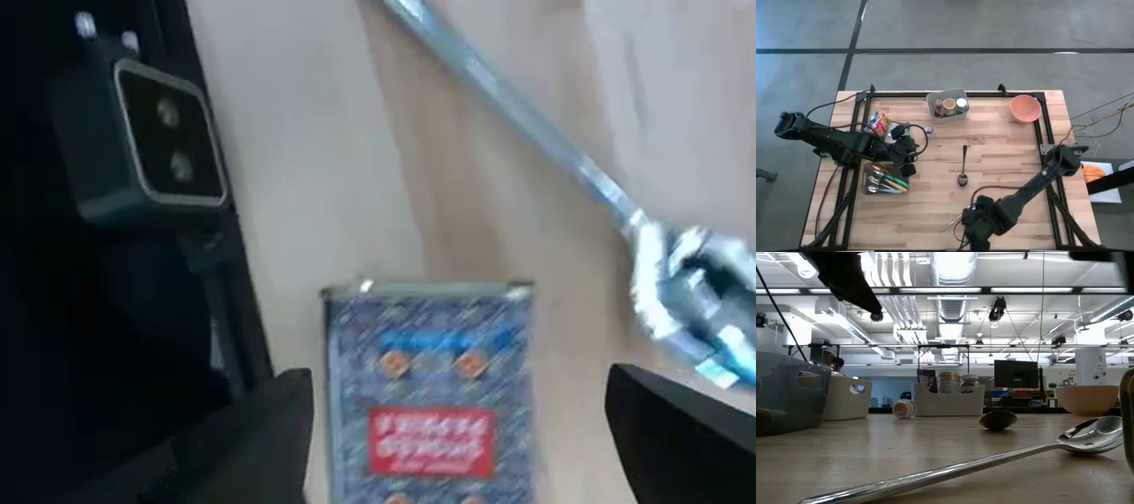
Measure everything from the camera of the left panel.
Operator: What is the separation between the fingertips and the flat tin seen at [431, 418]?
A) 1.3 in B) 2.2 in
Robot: B) 2.2 in
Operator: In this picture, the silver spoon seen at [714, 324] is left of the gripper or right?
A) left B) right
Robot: B) right
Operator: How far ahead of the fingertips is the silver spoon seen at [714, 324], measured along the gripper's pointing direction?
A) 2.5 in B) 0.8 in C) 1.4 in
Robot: A) 2.5 in
